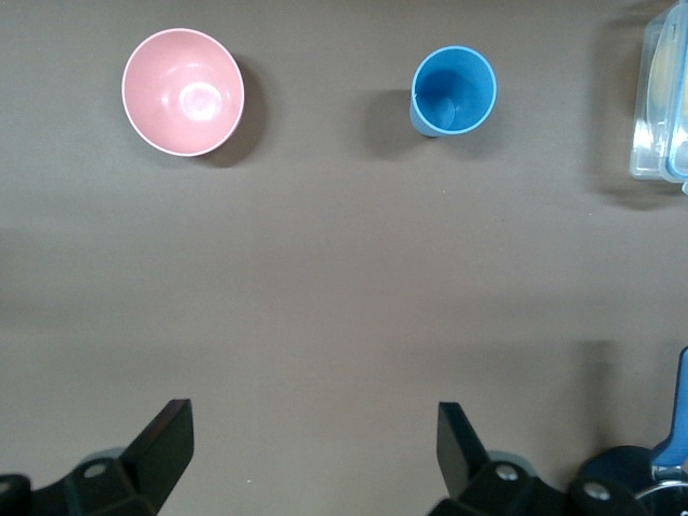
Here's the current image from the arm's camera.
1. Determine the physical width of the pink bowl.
Approx. 134 mm.
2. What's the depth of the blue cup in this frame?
Approx. 466 mm.
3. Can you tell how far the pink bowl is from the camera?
Approx. 497 mm.
